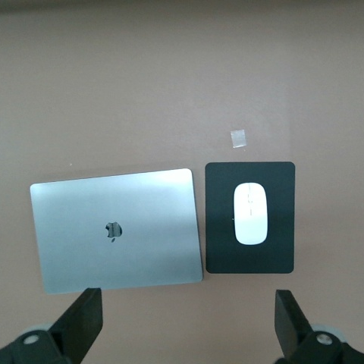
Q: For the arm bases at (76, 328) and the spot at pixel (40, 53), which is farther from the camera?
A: The spot at pixel (40, 53), I'd say.
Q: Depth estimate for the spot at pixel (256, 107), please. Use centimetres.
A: Its depth is about 52.0 centimetres.
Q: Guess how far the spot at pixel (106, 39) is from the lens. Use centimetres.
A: Close to 54.5 centimetres.
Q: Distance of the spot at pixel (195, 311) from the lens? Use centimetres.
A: It's 55.8 centimetres away.
